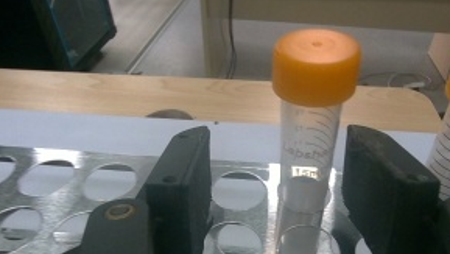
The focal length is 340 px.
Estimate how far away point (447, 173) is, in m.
0.100
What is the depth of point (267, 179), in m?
0.124
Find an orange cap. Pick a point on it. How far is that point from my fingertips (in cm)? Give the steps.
Where the fingertips would meet: pixel (280, 177), depth ≈ 11.2 cm
Orange cap: pixel (316, 58), depth ≈ 7.7 cm
Ahead = object depth − fingertip depth = 7.7 − 11.2 = -3.5 cm
Right of the fingertips ≈ 0.6 cm
Down from the fingertips ≈ -2.9 cm
Total distance = √(ahead² + right² + down²) = √((-3.5)² + 0.6² + (-2.9)²) = 4.6 cm
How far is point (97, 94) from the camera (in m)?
0.337
